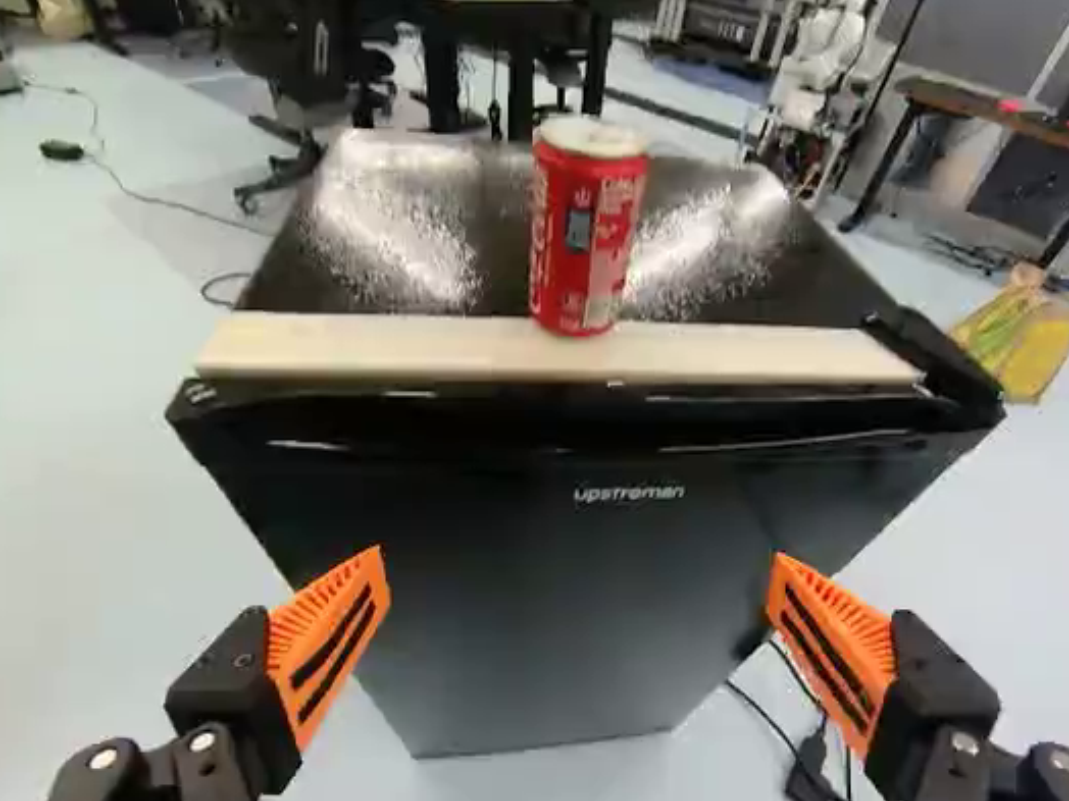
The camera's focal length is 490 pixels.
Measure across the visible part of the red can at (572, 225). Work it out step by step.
Actual size ≈ 5.6 cm
Opposite edges: (530, 223), (634, 229)
Size in pixels = √((634 − 530)² + (229 − 223)²) = 104 px
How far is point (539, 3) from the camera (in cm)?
133.9
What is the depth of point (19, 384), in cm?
122.4
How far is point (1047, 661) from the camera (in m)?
1.071
